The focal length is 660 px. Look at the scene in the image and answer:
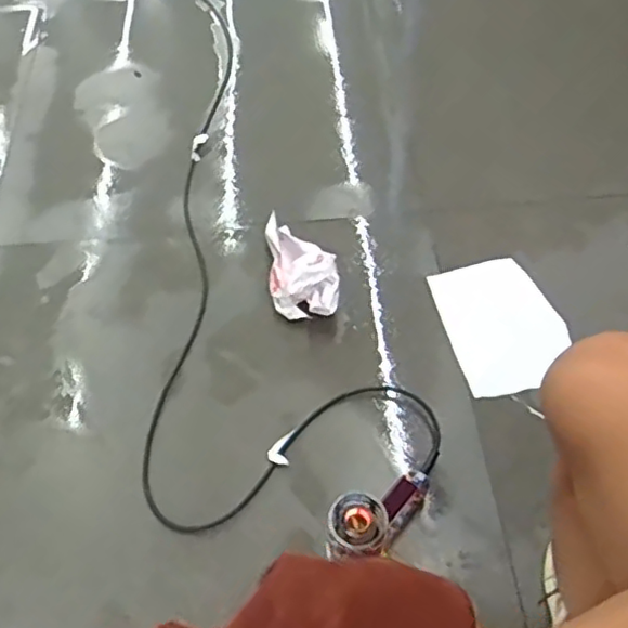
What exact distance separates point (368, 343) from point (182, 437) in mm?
319

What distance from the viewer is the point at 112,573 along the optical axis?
2.755 ft

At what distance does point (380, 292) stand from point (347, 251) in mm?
121

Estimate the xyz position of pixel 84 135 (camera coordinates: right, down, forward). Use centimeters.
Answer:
(-50.1, -38.9, 144.3)

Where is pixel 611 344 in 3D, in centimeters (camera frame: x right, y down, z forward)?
(20.2, 2.1, 44.7)

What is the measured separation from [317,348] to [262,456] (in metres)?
0.199

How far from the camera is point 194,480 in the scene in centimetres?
90.9

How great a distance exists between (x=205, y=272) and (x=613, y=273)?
66.8 centimetres

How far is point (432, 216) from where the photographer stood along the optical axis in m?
1.154

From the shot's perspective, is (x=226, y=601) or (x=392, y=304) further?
(x=392, y=304)

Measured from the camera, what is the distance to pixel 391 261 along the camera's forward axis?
3.511ft

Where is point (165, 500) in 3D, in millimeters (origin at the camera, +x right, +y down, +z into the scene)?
(-202, 253, 895)

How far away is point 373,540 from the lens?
655 mm

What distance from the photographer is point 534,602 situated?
0.821m

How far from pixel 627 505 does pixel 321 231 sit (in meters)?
0.789

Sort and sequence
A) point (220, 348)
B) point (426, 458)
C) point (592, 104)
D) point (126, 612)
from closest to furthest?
1. point (126, 612)
2. point (426, 458)
3. point (220, 348)
4. point (592, 104)

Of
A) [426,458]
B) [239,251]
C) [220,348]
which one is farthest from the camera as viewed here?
[239,251]

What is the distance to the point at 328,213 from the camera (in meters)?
1.215

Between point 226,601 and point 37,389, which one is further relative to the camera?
point 37,389

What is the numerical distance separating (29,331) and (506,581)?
2.635ft

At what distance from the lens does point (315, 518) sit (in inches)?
35.22

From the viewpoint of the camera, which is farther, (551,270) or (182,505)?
(551,270)

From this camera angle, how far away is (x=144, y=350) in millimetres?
1001
